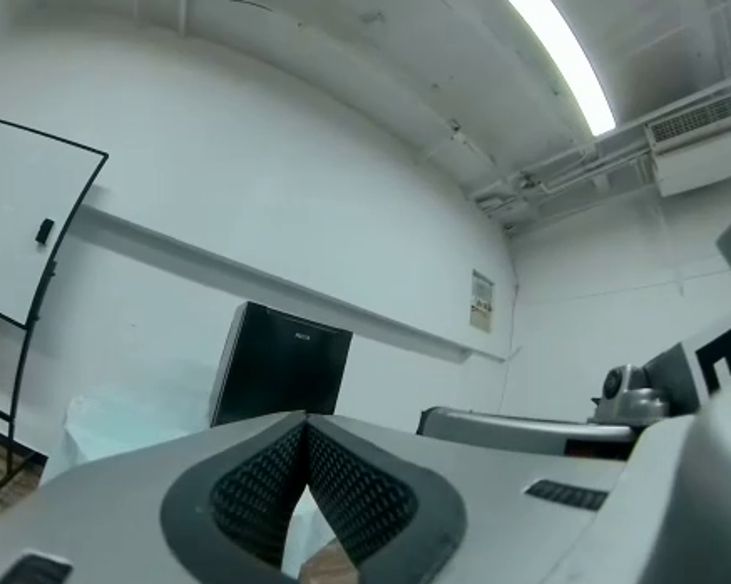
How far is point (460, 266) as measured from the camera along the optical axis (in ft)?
7.584

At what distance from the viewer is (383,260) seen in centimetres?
175.1

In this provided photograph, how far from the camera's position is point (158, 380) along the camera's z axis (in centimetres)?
96.9

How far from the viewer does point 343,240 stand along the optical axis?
1573mm

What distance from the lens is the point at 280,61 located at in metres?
1.430

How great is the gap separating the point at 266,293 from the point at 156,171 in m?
0.917

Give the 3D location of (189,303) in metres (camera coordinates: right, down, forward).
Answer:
(-0.905, 0.067, 1.113)

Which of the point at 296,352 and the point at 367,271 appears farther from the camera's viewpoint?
the point at 367,271

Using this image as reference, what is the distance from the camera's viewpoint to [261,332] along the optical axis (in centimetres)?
73.8

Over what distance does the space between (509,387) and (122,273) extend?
336.0 centimetres

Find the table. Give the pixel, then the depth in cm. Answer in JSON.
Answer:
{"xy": [129, 422], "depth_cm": 49.1}

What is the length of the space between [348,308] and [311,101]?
1.579 m

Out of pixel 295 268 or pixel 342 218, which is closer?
pixel 295 268

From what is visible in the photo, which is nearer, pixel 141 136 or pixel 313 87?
pixel 141 136

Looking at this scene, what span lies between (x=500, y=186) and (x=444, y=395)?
2.077 m

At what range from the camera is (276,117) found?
55.62 inches

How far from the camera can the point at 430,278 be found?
6.632 ft

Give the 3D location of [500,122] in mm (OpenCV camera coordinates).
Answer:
(1241, -1438, 1915)
